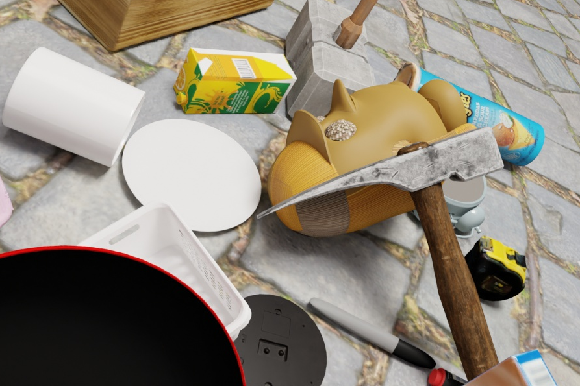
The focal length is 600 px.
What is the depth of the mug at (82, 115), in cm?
53.4
